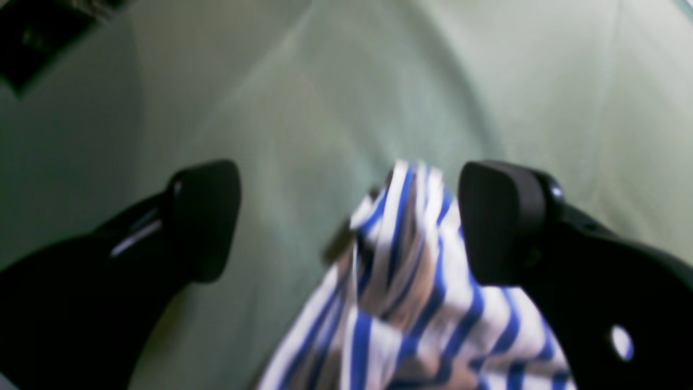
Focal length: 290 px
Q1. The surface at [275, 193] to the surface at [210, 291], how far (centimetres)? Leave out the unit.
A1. 6

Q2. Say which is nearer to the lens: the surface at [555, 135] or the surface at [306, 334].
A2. surface at [306, 334]

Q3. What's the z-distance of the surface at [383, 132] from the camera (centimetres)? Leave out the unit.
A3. 20

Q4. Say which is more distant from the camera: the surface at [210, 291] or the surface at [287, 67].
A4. surface at [287, 67]

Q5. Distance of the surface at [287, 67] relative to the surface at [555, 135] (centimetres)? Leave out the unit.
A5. 20

